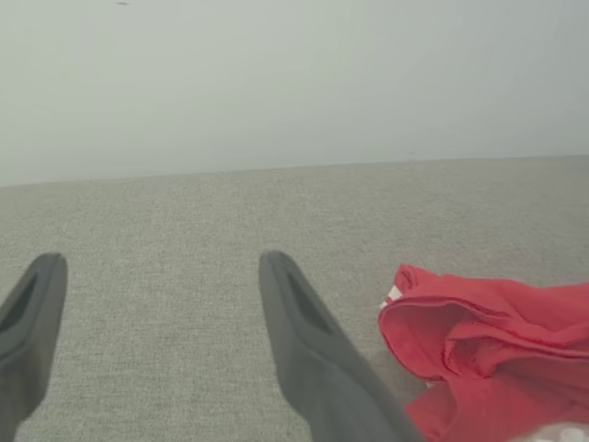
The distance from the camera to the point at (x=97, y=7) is 586 millimeters.
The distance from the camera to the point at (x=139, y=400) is 242 millimeters.
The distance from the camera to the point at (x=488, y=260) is 362 millimeters.
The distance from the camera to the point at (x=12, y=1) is 565 millimeters.
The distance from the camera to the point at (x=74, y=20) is 588 millimeters.
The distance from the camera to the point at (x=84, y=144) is 663 millimeters.
